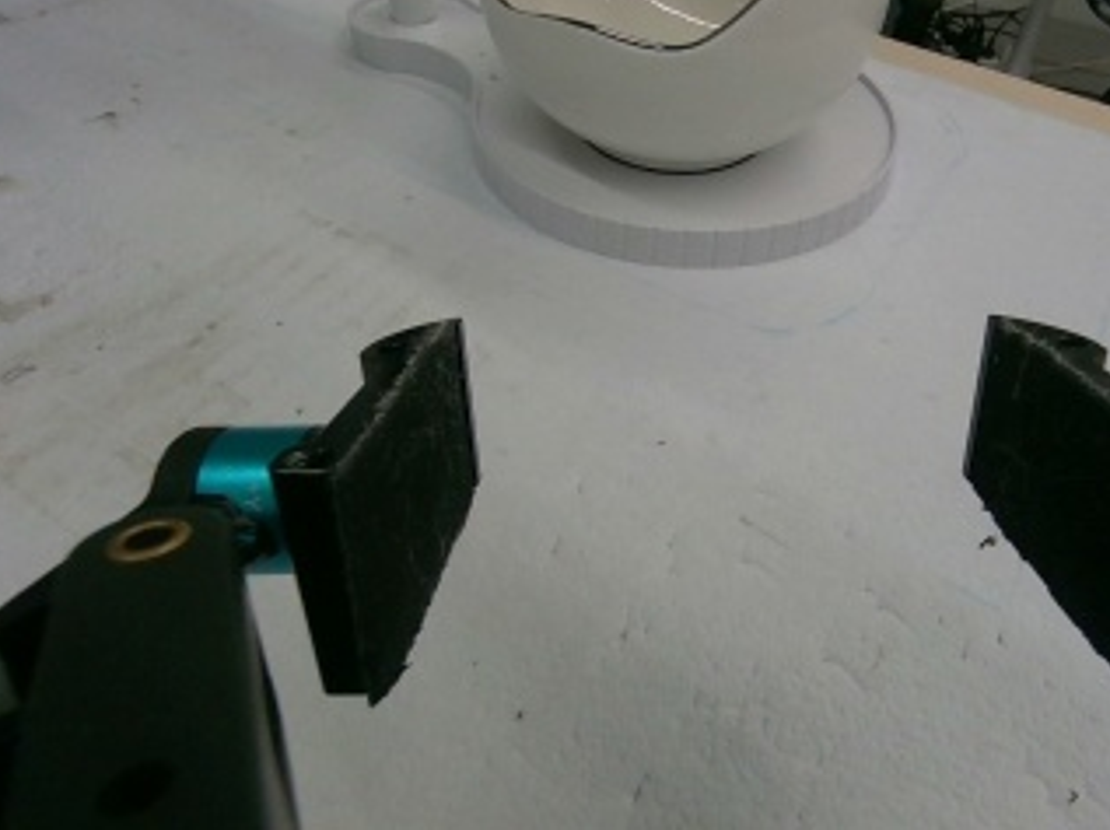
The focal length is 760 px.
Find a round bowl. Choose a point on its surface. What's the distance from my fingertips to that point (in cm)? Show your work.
Where the fingertips would meet: at (721, 453), depth ≈ 11.2 cm
Round bowl: at (684, 75), depth ≈ 21.6 cm
Ahead = object depth − fingertip depth = 21.6 − 11.2 = 10.4 cm
Right of the fingertips ≈ -0.2 cm
Down from the fingertips ≈ -10.2 cm
Total distance = √(ahead² + right² + down²) = √(10.4² + (-0.2)² + (-10.2)²) = 14.6 cm
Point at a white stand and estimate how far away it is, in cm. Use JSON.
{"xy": [758, 211], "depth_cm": 25.9}
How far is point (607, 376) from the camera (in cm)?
22.3
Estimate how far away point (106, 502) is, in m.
0.188
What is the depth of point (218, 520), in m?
0.072
